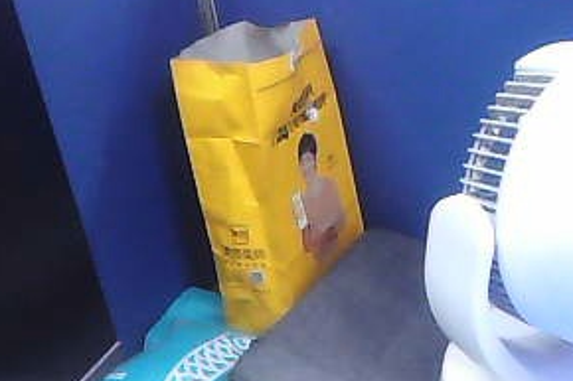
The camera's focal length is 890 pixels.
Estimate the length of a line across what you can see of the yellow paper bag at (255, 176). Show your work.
Real span ≈ 16.2 cm
Edge pixels: (195, 190), (349, 156)
Span in the image = sqrt((349 - 195)^2 + (190 - 156)^2) = 158 px
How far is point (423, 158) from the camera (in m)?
0.887
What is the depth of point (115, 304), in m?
0.860
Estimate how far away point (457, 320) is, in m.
0.603
